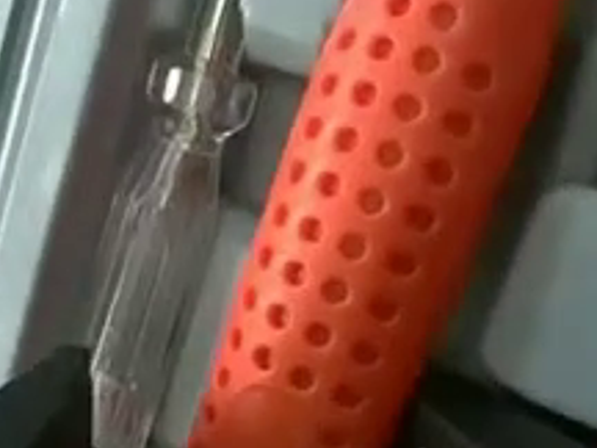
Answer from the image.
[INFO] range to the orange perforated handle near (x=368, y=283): 0.087 m
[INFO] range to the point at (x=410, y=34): 0.084 m
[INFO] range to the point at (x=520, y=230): 0.088 m
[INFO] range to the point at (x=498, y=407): 0.091 m
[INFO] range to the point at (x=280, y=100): 0.102 m
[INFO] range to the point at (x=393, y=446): 0.101 m
